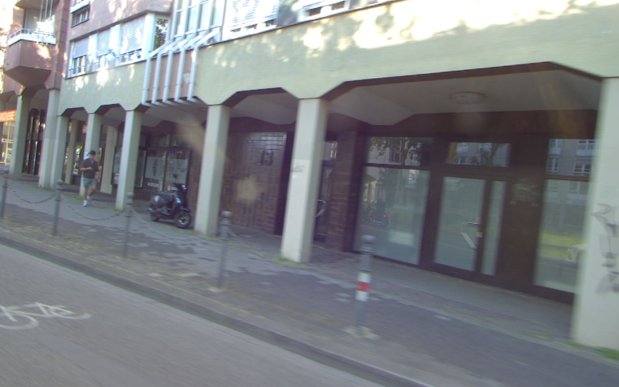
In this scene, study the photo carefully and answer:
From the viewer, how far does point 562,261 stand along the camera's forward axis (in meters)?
7.85

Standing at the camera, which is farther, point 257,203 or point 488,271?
point 257,203

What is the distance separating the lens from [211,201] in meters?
10.4

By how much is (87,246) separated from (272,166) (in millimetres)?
6067

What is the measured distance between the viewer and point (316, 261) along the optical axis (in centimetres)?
882

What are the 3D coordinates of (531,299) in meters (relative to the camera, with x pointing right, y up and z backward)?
(3.96, -1.82, -7.75)

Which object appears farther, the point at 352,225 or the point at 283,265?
the point at 352,225

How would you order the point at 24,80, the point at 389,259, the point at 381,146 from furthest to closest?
1. the point at 24,80
2. the point at 381,146
3. the point at 389,259

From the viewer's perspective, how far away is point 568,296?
7690 millimetres

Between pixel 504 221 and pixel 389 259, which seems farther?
pixel 389 259

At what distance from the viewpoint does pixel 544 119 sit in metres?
8.17

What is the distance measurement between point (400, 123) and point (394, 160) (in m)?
2.56

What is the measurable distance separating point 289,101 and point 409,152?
4.66m

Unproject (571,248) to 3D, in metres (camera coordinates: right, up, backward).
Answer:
(4.68, -0.94, -7.79)

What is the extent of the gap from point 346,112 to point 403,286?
3813mm

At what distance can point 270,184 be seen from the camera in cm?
1255

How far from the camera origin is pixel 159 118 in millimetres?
14295

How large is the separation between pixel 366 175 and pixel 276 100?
9.34ft

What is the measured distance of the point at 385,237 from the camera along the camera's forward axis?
1023cm

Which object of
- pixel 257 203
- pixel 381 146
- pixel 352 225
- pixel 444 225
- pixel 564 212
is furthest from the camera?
pixel 257 203

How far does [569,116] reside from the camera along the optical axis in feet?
26.0

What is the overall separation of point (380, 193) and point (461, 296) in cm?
371

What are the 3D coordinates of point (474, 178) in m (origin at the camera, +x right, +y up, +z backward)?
(3.41, 0.30, -8.96)
